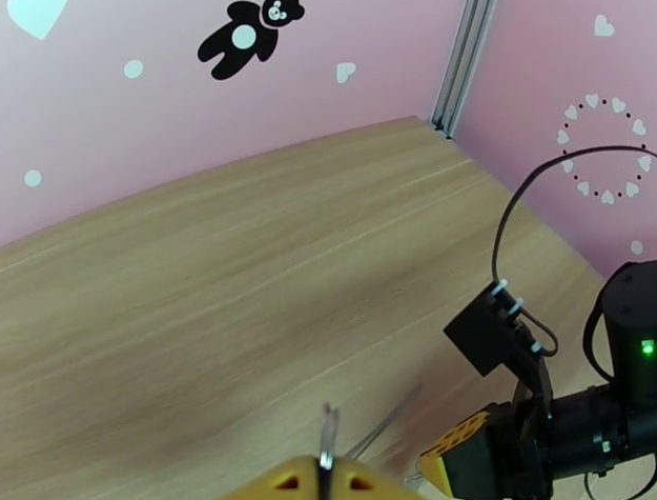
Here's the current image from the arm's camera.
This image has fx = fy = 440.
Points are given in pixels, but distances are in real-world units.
Prompt: Quick check: how far is pixel [453, 327] from pixel [302, 285]? Round it.
Response: ~0.23 m.

Prompt: What is the distance between the camera and pixel [453, 327]? Round it.
Response: ~0.26 m.

Prompt: Is pixel [165, 421] nearer than 0.45 m to the camera or not?
Response: Yes.

Prompt: How far from the camera would you say pixel [1, 321] is? Round it.
Response: ~0.37 m.

Prompt: Assess if pixel [229, 159] is at a larger distance from the camera than pixel [67, 430].
Response: Yes.

Prompt: How far apart, point to point, are pixel [229, 159] and pixel [165, 421]? Round it.
Response: ~0.38 m.

Prompt: Distance of pixel [302, 285] from the lens? Round it.
Response: ~0.47 m.

